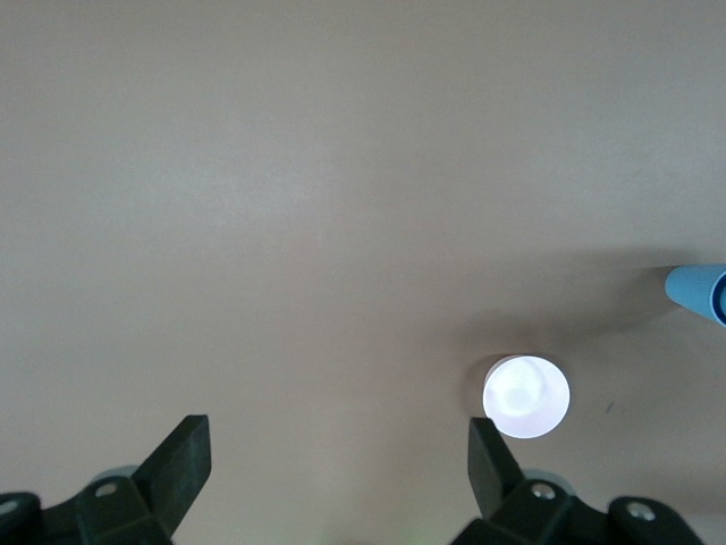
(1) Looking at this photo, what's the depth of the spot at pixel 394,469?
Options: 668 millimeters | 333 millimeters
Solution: 668 millimeters
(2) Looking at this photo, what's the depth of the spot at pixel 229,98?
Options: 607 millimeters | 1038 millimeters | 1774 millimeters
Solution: 607 millimeters
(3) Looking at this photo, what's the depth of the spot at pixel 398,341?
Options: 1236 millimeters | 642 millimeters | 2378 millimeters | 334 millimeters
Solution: 642 millimeters
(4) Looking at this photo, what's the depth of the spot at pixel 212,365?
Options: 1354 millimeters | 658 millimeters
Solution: 658 millimeters
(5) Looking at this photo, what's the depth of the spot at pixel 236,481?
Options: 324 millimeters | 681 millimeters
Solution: 681 millimeters
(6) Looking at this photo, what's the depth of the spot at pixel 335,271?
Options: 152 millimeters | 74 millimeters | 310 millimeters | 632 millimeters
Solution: 632 millimeters
